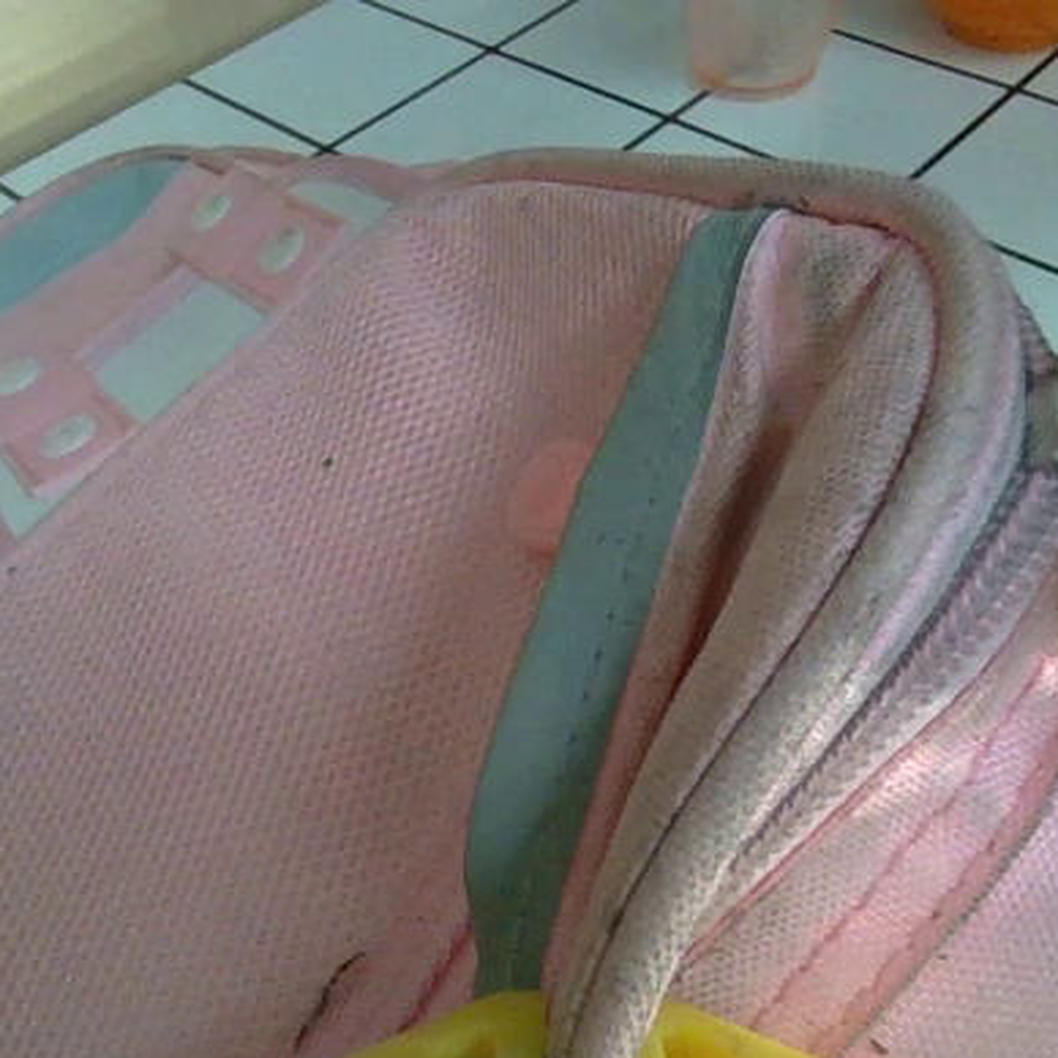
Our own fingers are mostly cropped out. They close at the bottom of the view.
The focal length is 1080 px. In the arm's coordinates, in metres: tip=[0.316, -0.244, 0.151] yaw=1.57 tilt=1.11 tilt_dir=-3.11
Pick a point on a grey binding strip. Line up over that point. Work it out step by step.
Grey binding strip: at (612, 573)
Where the gripper would land: (550, 1053)
Gap right in the image ≈ 0.007 m
Gap up in the image ≈ 0.042 m
Image right, in the arm's axes = (cos(yaw), sin(yaw)) = (cos(1.57), sin(1.57)) = (0.001, 1.000)
Image up, in the arm's axes = (-sin(yaw), cos(yaw)) = (-1.000, 0.001)
Move = gap right × image right + gap up × image up = 0.007 × (0.001, 1.000) + 0.042 × (-1.000, 0.001) = (-0.042, 0.007) m
Target = tip + move = (0.316, -0.244) + (-0.042, 0.007) = (0.274, -0.237) m
Distance to move = √((-0.042)² + 0.007²) = 0.043 m
Lined up before moving (within 0.02 m)? 0.043 ≥ 0.02, so no
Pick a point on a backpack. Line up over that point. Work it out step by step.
Backpack: at (162, 819)
Where the gripper would land: (550, 1053)
Gap right in the image ≈ -0.058 m
Gap up in the image ≈ 0.047 m
Image right, in the arm's axes = (cos(yaw), sin(yaw)) = (cos(1.57), sin(1.57)) = (0.001, 1.000)
Image up, in the arm's axes = (-sin(yaw), cos(yaw)) = (-1.000, 0.001)
Move = gap right × image right + gap up × image up = -0.058 × (0.001, 1.000) + 0.047 × (-1.000, 0.001) = (-0.047, -0.058) m
Target = tip + move = (0.316, -0.244) + (-0.047, -0.058) = (0.269, -0.302) m
Distance to move = √((-0.047)² + (-0.058)²) = 0.075 m
Lined up before moving (within 0.02 m)? 0.075 ≥ 0.02, so no
